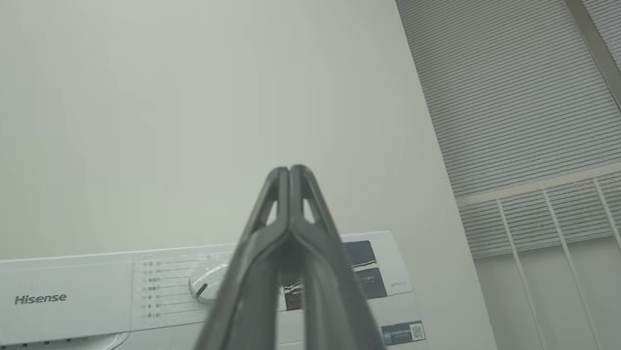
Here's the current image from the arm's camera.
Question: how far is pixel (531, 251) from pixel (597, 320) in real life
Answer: Approximately 35.6 cm.

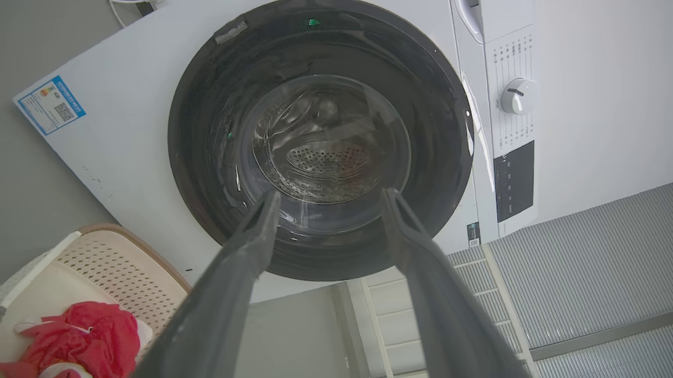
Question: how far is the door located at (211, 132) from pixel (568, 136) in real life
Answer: Approximately 63.8 cm.

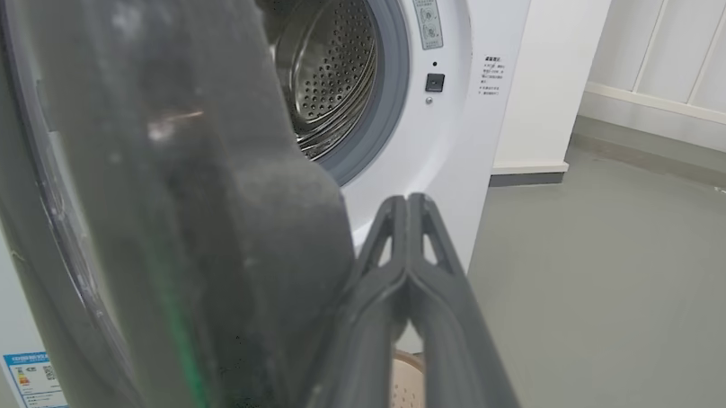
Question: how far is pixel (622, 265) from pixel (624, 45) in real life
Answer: Approximately 106.7 cm.

